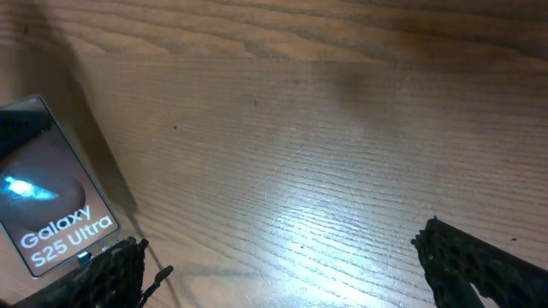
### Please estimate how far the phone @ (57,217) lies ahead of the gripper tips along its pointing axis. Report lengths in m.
The phone @ (57,217): 0.135 m.

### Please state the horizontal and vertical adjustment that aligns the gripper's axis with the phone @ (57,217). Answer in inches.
Go 7.9 in left and 3.6 in down.

